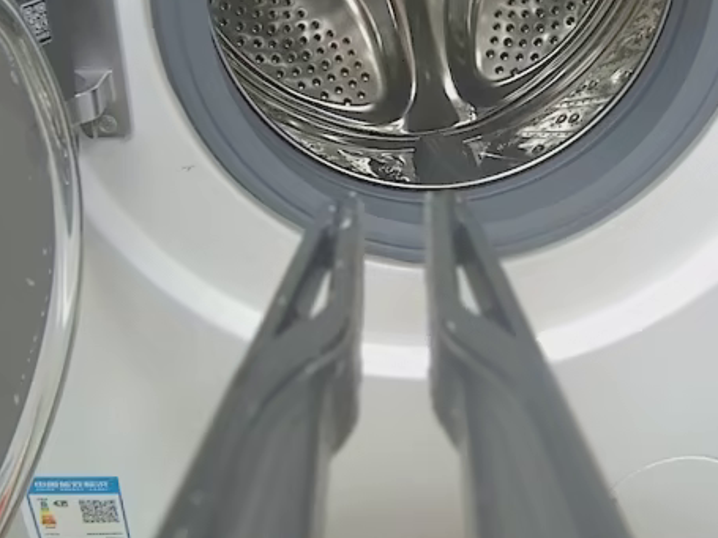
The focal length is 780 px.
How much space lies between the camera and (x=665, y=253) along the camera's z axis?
51.5cm

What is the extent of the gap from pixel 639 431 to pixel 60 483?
427mm

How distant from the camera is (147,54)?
436 millimetres

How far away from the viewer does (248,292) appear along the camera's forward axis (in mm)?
527

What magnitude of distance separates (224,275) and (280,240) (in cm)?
4.4

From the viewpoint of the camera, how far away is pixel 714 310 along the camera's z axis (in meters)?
0.52

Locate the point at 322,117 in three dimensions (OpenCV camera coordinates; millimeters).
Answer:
(-41, -164, 835)

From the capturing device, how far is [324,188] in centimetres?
49.7

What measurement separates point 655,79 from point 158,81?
0.31 metres

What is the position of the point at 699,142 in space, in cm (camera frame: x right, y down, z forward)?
(21.4, -7.9, 47.2)

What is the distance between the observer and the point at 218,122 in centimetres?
45.9

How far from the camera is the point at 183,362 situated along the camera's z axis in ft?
1.76

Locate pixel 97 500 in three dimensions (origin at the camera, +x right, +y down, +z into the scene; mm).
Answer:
(-194, 170, 612)

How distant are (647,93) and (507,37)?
0.34 m

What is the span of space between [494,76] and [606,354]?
39.0 centimetres

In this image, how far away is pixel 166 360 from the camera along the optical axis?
1.750 feet

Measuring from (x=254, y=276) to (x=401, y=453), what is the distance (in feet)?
0.58

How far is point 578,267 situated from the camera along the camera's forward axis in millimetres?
520
